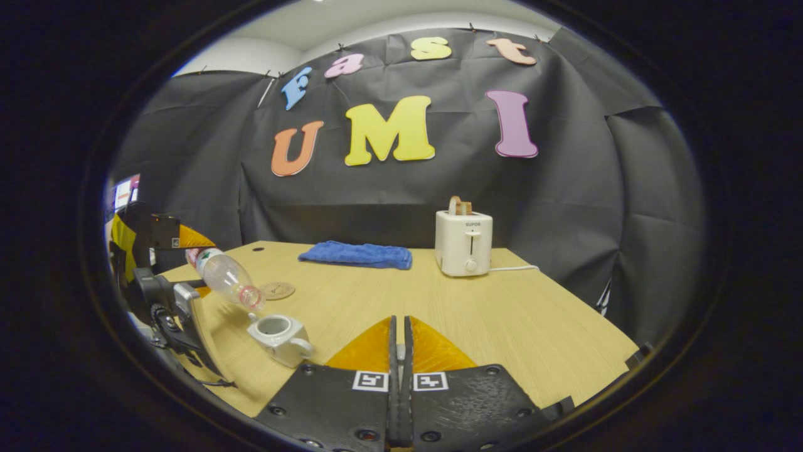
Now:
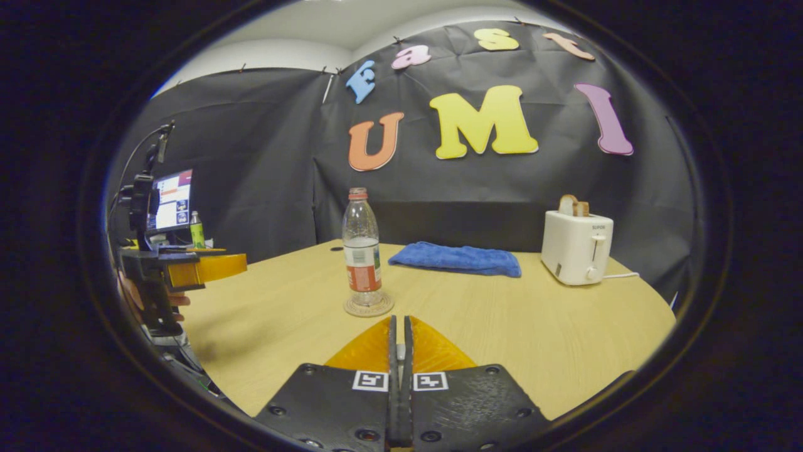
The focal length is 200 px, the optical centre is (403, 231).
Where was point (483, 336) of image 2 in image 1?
[357, 314]
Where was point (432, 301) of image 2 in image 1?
[325, 288]
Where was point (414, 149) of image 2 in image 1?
[328, 156]
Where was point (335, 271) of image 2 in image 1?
[254, 269]
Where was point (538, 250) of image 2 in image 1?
[433, 246]
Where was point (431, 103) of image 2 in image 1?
[347, 113]
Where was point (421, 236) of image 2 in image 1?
[331, 236]
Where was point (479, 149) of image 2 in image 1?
[382, 157]
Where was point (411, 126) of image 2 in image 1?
[328, 134]
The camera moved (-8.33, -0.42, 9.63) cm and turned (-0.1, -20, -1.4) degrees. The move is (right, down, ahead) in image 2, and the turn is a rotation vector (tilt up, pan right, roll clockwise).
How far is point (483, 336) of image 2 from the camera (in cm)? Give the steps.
Match in image 1: (357, 314)
Lens distortion: too large to triangulate
Depth: about 22.8 cm
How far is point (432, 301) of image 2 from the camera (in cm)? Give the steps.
Match in image 1: (325, 288)
Lens distortion: too large to triangulate
Depth: about 35.3 cm
